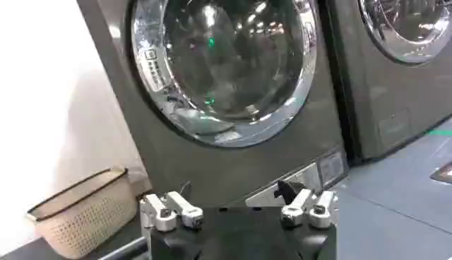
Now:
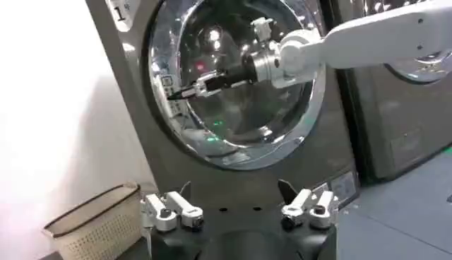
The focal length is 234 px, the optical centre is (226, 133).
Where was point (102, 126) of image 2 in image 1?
[87, 109]
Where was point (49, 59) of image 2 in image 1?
[26, 36]
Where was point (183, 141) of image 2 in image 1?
[172, 120]
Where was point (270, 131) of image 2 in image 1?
[259, 109]
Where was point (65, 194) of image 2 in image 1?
[49, 179]
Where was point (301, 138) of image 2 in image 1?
[290, 117]
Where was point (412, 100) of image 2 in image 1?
[401, 82]
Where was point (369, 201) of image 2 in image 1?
[356, 181]
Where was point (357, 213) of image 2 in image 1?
[346, 192]
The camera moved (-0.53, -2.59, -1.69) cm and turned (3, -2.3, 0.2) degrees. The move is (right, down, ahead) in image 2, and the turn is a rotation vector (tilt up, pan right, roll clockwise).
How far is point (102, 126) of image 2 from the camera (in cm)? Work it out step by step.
In image 1: (87, 109)
Lens distortion: small
With the camera's turn undone = (87, 109) rotated by (-3, 2.3, -0.2) degrees = (100, 122)
Shift in y = 122 - 126 = -4 px, too small to triangulate
Depth ~ 158.5 cm
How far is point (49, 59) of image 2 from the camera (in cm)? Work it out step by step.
In image 1: (26, 36)
Lens distortion: small
With the camera's turn undone = (26, 36) rotated by (-3, 2.3, -0.2) degrees = (45, 54)
Shift in y = 54 - 59 = -5 px, too small to triangulate
Depth ~ 142.2 cm
